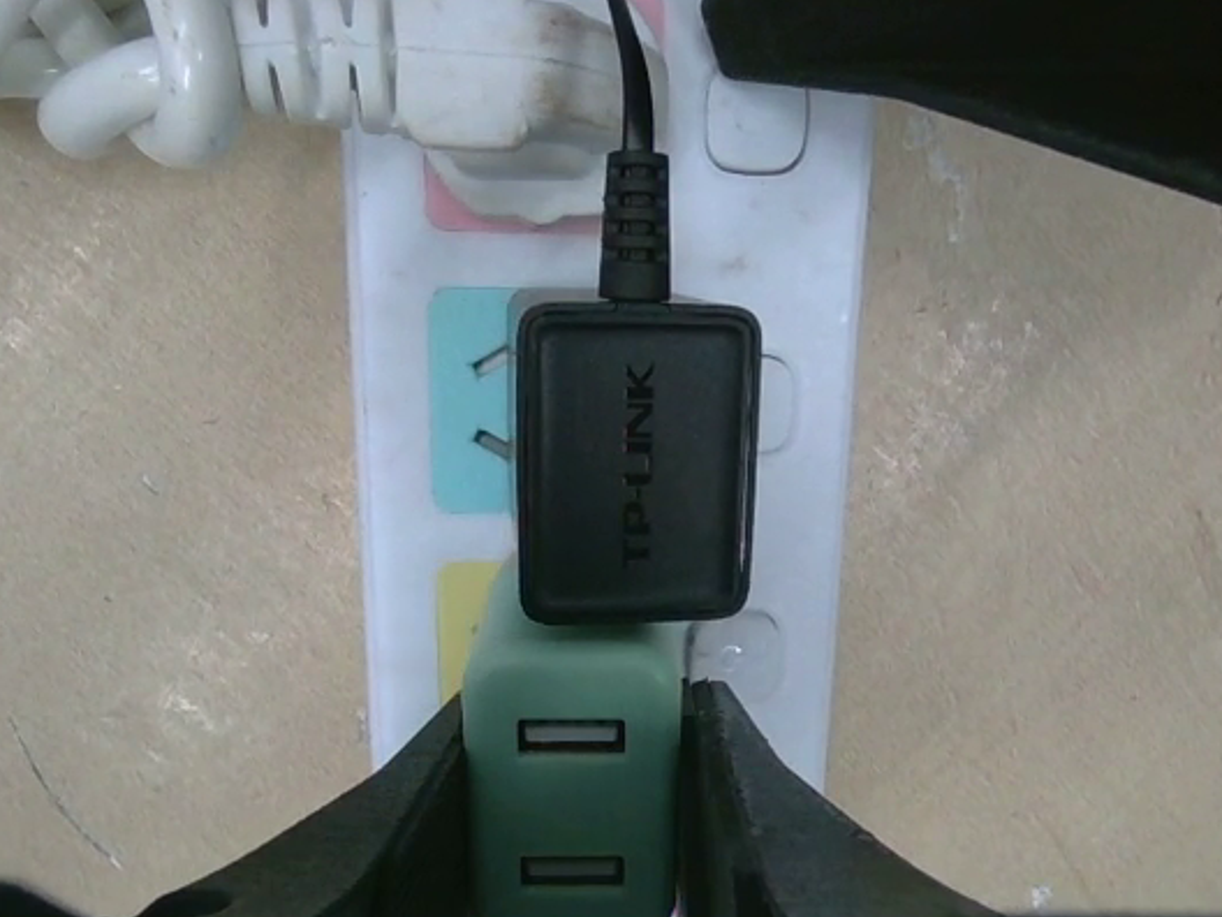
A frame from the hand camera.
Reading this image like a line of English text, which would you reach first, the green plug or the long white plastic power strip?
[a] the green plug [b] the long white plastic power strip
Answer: a
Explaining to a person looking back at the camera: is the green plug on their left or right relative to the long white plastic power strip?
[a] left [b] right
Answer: b
